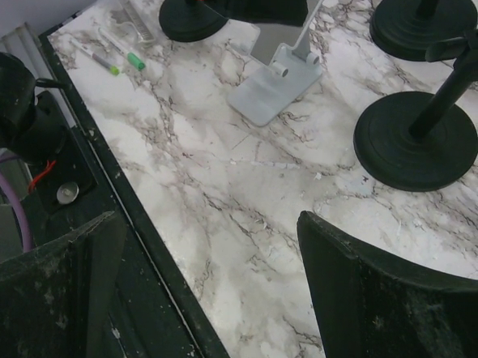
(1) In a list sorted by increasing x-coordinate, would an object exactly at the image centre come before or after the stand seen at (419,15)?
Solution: before
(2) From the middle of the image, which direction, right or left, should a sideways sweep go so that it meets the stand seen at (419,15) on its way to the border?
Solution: right
